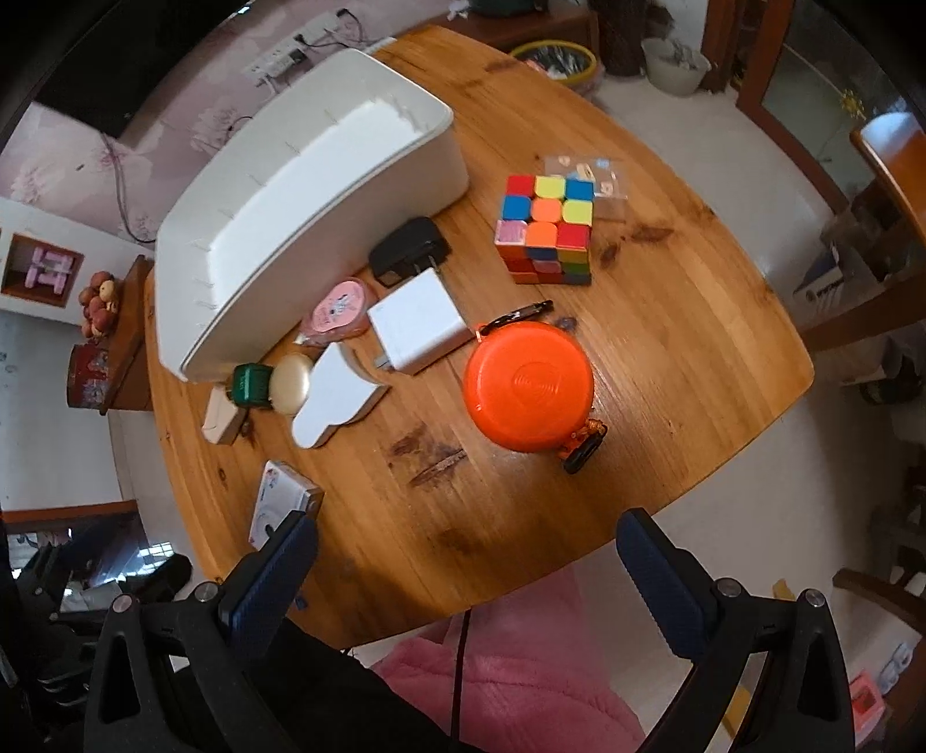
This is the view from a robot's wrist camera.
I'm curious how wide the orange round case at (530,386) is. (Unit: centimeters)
~7.5 cm
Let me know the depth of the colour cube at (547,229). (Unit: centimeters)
~18.0 cm
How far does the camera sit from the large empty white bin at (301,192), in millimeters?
~300 mm
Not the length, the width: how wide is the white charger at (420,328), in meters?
~0.055 m
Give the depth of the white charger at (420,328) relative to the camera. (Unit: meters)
~0.222 m
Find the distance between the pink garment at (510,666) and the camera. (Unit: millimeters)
~274 mm
